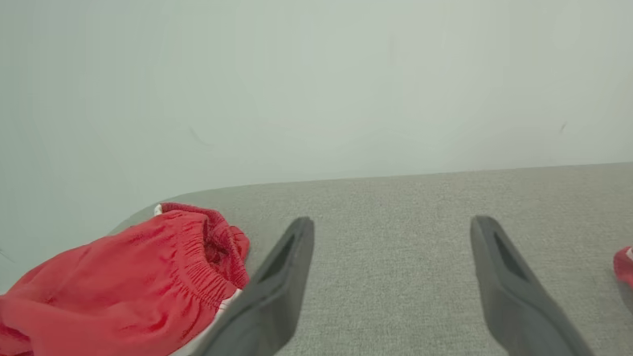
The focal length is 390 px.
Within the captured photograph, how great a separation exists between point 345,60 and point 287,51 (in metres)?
0.084

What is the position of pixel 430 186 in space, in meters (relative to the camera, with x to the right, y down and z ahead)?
(0.126, 0.008, 0.421)

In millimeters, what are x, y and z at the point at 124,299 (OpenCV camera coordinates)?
(-133, 86, 292)

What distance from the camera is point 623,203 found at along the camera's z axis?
0.325 m

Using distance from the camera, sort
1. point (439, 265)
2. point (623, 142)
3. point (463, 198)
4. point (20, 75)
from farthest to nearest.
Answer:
point (20, 75)
point (623, 142)
point (463, 198)
point (439, 265)

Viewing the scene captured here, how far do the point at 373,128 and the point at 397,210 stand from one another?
0.268 meters

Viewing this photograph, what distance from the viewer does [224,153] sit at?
676 millimetres

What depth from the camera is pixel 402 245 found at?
319 mm

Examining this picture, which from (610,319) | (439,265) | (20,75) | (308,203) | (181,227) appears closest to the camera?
(610,319)

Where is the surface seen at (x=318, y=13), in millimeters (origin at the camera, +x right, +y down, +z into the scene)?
(5, -228, 576)

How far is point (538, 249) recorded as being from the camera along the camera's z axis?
28.2 cm

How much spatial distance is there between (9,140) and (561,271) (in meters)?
0.832

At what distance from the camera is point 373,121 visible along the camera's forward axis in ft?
2.026

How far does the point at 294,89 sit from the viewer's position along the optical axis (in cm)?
62.0

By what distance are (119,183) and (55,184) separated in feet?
0.375

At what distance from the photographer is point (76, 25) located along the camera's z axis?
0.638 m

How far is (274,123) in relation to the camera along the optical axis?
644 mm

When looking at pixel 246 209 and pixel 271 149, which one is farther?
pixel 271 149

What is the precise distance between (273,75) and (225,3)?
111 mm

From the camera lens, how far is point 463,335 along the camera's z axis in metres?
0.225

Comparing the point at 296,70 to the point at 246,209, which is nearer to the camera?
the point at 246,209

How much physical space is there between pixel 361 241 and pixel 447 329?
121mm

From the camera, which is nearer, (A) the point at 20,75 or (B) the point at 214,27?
(B) the point at 214,27
